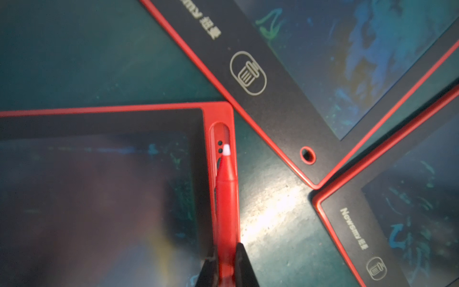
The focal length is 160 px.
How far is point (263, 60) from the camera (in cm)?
7.9
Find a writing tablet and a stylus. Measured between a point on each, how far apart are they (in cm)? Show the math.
Writing tablet: pixel (314, 67), depth ≈ 8.2 cm
Stylus: pixel (227, 181), depth ≈ 8.0 cm
Difference across the image ≈ 7.0 cm
Depth difference = 8.2 - 8.0 = 0.2 cm
Total distance = sqrt(difference across the image^2 + depth difference^2) = sqrt(7.0^2 + 0.2^2) = 7.0 cm
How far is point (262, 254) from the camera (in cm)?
10.5
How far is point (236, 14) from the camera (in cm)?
7.3
